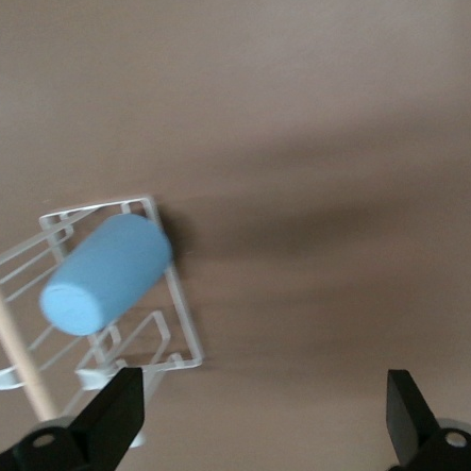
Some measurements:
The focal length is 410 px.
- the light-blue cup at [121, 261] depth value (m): 0.37
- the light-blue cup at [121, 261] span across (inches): 3
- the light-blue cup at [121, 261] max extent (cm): 13
